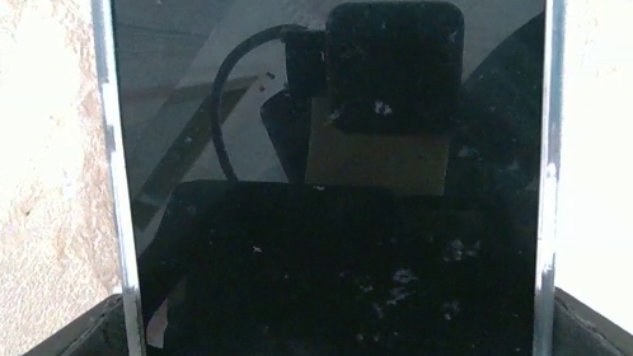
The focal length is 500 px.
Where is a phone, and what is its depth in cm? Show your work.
Position in the image: (331, 51)
Edge pixels: (126, 167), (541, 162)
Span in pixels = √((541 − 126)² + (167 − 162)²) = 415 px
Actual span ≈ 6.9 cm
Distance from the camera = focal length × actual span / span in pixels = 500 × 6.9 / 415 = 8.3 cm
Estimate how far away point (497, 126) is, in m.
0.079
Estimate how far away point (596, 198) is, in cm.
9.2
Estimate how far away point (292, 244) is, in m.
0.085
